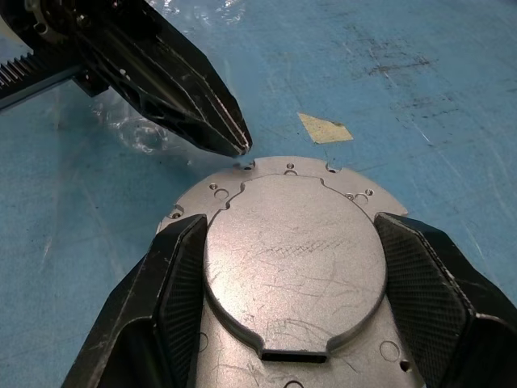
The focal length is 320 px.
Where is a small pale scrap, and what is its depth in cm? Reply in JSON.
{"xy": [324, 131], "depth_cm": 19.5}
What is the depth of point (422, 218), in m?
0.162
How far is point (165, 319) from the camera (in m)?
0.063
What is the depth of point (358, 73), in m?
0.233
